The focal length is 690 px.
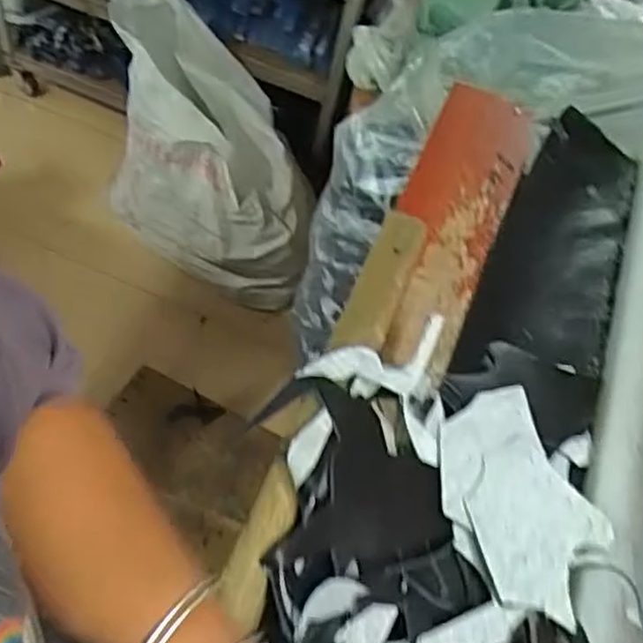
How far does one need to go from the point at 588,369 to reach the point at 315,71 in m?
1.363

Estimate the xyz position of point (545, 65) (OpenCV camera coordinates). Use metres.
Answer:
(0.321, -0.368, 1.017)

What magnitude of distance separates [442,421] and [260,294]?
4.173 feet

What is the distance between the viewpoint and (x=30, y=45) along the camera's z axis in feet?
6.201

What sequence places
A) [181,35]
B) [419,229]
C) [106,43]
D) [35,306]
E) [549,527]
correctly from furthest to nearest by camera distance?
[106,43]
[181,35]
[419,229]
[549,527]
[35,306]

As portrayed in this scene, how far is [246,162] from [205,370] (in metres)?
0.554

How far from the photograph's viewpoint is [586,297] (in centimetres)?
71.6

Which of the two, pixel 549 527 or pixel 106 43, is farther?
pixel 106 43

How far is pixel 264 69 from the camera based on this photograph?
173.9 centimetres

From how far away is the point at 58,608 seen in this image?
32.1cm

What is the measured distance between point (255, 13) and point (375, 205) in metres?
0.922

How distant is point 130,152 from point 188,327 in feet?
1.616

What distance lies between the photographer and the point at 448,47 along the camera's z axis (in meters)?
1.023

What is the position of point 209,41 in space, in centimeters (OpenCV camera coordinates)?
(-26.1, -64.8, 159.7)

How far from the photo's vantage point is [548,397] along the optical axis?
620 millimetres

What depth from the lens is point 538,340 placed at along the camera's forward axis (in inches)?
25.81

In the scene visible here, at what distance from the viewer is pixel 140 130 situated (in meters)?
1.525

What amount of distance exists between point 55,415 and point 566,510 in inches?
15.02

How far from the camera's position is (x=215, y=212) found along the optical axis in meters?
1.571

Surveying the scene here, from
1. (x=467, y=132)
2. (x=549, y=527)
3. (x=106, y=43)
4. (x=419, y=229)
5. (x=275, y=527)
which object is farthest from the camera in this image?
(x=106, y=43)

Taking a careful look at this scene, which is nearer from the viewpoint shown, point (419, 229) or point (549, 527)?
point (549, 527)

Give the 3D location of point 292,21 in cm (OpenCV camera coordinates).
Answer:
(-7.2, -73.0, 168.7)

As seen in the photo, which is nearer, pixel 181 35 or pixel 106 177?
pixel 181 35
